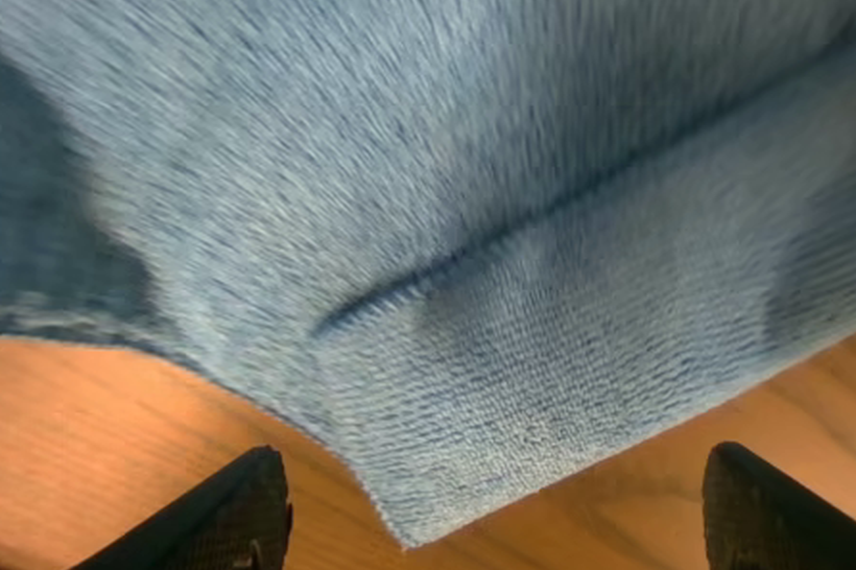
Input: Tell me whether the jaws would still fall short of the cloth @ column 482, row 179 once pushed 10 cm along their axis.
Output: no
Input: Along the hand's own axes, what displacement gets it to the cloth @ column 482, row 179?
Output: 0.1 cm left, 3.5 cm up and 4.8 cm forward
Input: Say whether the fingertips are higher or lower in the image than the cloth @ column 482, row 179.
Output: lower
